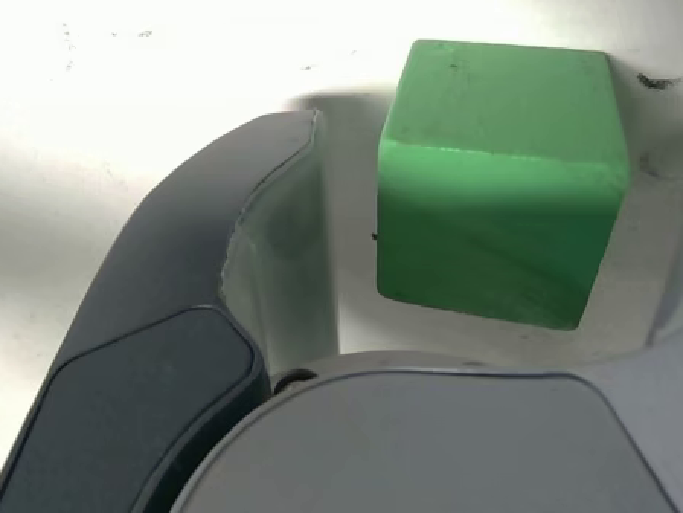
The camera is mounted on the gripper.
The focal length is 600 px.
What width must the gripper clear to close on the green cube, in meters? about 0.038m
The green cube: how long, in meters? about 0.054m
Checking: how far is the green cube from my camera right now, in meters? about 0.094m
